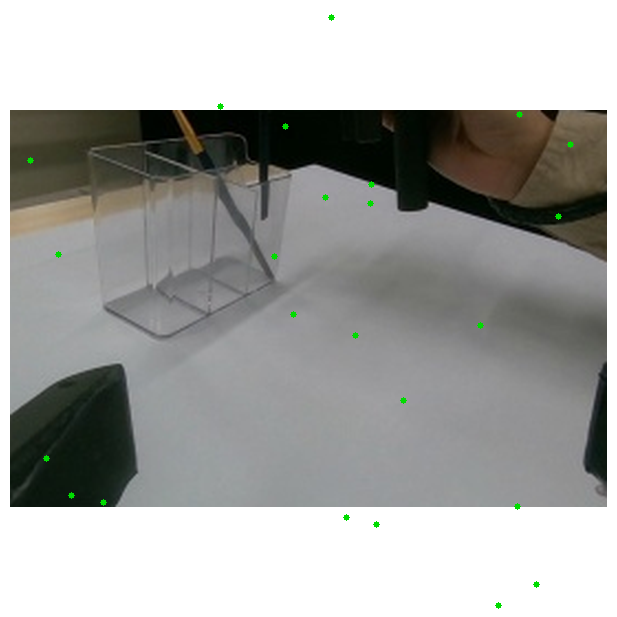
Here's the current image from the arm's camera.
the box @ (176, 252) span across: 5.1 inches
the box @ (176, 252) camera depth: 10.9 inches
